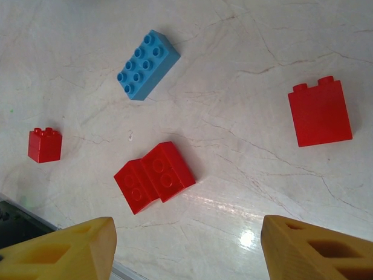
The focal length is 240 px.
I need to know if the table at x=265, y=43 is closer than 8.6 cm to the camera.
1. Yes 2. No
2. No
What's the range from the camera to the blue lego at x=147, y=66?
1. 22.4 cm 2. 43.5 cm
1. 22.4 cm
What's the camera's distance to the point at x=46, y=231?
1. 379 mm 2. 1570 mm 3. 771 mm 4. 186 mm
1. 379 mm
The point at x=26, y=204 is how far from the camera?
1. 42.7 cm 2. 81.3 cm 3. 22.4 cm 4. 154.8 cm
1. 42.7 cm
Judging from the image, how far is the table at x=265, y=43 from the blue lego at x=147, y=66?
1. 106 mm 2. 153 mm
1. 106 mm
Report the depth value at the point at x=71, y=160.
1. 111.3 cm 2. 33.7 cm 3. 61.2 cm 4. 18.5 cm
2. 33.7 cm
